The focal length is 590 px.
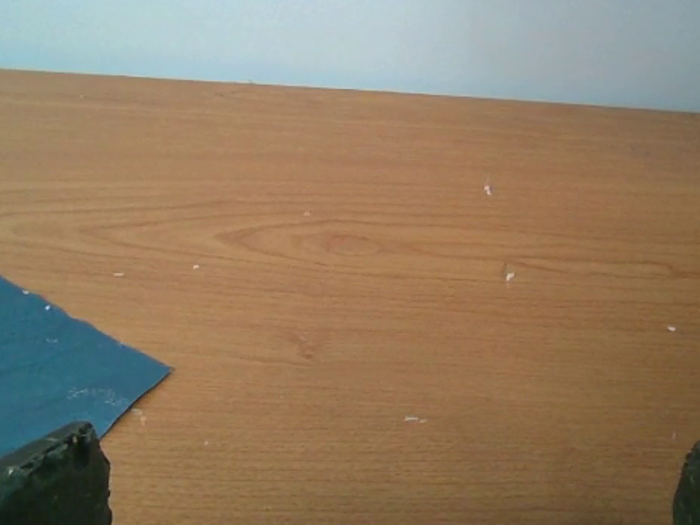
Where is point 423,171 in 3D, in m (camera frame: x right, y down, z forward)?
(0.045, -0.056, 0.361)

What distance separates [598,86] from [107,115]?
0.360 m

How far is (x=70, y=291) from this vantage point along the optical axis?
0.905 feet

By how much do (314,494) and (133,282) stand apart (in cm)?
13.8

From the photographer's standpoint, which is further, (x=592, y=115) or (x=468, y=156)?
(x=592, y=115)

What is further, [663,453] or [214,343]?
[214,343]

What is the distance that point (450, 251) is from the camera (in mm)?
303

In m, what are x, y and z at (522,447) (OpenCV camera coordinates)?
(0.064, 0.068, 0.215)

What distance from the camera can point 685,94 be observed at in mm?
441

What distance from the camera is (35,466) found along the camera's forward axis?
7.6 cm

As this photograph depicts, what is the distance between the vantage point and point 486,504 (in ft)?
0.651

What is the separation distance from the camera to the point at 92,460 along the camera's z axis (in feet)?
0.295

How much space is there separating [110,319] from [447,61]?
0.308 m

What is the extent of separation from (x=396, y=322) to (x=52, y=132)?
272 mm

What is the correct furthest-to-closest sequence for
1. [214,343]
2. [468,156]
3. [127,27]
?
1. [127,27]
2. [468,156]
3. [214,343]

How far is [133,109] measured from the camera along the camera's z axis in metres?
0.416

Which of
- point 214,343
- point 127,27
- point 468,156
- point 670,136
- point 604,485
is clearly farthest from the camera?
point 127,27

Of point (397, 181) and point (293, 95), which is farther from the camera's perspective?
point (293, 95)

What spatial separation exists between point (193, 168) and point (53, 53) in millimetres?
205

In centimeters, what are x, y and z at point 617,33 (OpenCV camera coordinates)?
(19.6, -16.8, 41.7)

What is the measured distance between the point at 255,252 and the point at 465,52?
0.803ft

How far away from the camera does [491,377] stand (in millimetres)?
240

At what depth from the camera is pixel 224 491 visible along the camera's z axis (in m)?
0.202
